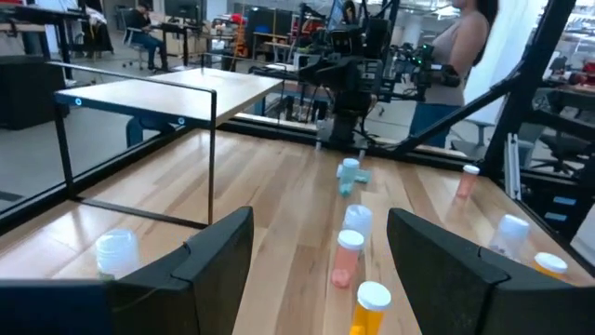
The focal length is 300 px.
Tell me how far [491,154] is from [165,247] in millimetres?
712

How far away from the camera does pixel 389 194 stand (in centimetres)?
56.3

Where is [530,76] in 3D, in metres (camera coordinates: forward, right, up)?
(0.627, 0.486, 0.197)

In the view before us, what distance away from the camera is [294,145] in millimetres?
741

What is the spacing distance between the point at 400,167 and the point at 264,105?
1.292 metres

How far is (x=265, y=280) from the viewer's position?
32.7cm

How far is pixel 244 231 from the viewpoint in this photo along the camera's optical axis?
90mm

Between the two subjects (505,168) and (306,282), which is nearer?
(306,282)

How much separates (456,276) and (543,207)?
84.5cm

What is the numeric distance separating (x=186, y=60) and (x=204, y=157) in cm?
341.3

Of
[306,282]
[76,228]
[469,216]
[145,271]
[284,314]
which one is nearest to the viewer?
[145,271]

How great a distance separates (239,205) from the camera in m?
0.458

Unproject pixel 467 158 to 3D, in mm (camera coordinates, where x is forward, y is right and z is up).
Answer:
(756, 423, 30)

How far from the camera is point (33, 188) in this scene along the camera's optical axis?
1846 mm

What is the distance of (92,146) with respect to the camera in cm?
236.3

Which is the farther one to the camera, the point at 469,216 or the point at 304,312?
the point at 469,216

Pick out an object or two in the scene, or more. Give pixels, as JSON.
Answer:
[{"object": "person", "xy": [465, 46]}]

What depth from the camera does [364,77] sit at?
613mm
